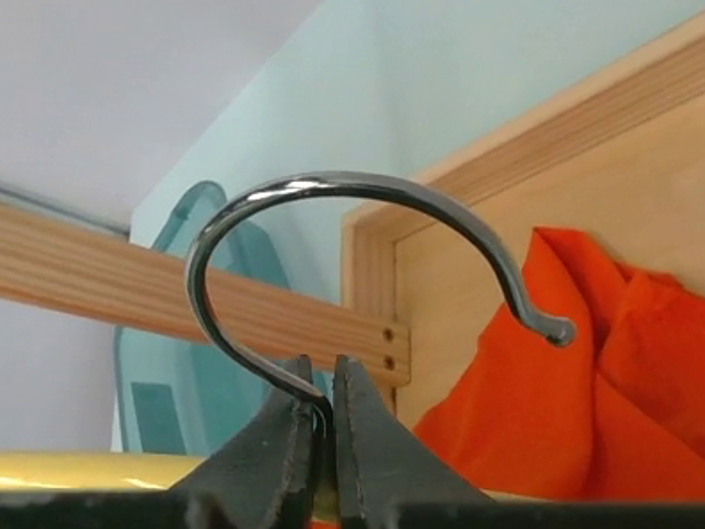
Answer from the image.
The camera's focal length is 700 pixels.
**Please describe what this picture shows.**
A dark gripper holds a hook-shaped piece of shiny metal, with bright orange-red fabric, light wooden pieces, a translucent teal plastic item and a pale blue-green surface behind it.

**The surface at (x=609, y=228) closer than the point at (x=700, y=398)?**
No.

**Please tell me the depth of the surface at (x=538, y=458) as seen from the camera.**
It's about 15 inches away.

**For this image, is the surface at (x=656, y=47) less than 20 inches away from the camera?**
Yes.

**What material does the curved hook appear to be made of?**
Shiny metal

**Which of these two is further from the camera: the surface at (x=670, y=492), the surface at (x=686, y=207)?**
It would be the surface at (x=686, y=207).

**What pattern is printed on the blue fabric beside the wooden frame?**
The fabric is orange-red rather than blue, and it appears plain.

